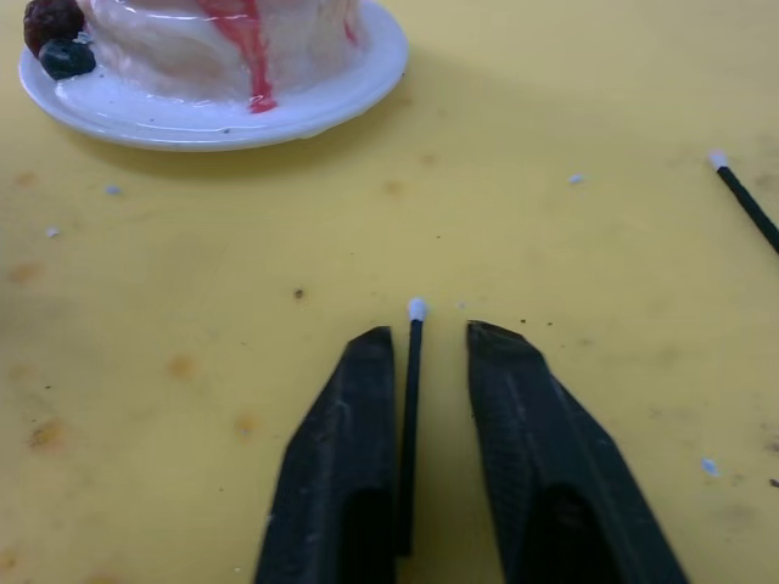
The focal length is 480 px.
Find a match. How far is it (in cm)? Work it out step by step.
Position in the image: (412, 400)
Opposite edges: (402, 558), (418, 298)
Size in the image = √((418 − 402)² + (558 − 298)²) = 260 px
True size ≈ 5.4 cm
Distance from the camera = focal length × true size / size in the image = 480 × 5.4 / 260 = 10.0 cm
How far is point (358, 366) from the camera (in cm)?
8.5
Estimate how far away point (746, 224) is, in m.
0.136
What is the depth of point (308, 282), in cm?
11.3
